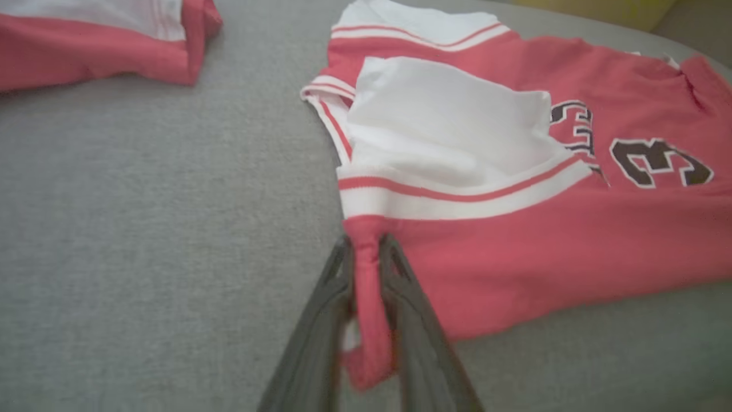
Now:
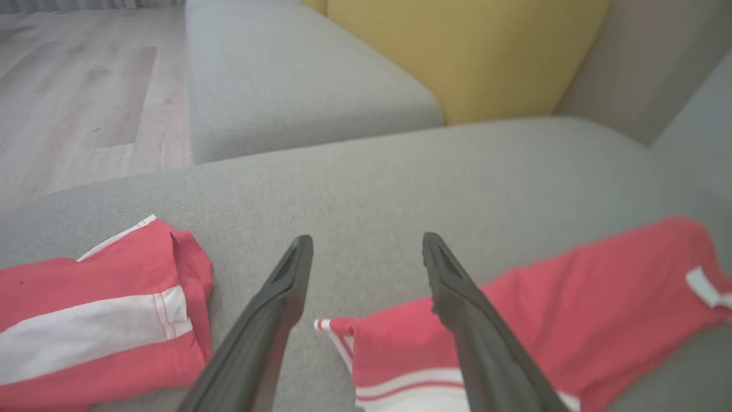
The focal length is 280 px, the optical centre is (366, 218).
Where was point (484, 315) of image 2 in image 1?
on the gripper
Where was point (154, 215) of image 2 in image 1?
out of view
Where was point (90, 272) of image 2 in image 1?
out of view
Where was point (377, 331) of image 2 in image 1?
moved
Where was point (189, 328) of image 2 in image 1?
[181, 37]
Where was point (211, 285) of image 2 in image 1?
[215, 23]
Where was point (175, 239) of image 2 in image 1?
out of view
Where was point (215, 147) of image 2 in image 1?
out of view
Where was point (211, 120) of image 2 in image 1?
out of view
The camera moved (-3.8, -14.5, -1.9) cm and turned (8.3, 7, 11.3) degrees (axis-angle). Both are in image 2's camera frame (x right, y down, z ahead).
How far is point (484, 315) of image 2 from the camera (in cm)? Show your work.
Same point in image 1: it moves with the camera, so can't triangulate
Depth by eye ~ 6.9 cm
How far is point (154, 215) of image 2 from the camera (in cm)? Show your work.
Same point in image 1: out of view, so can't triangulate
Depth by eye ~ 29.1 cm
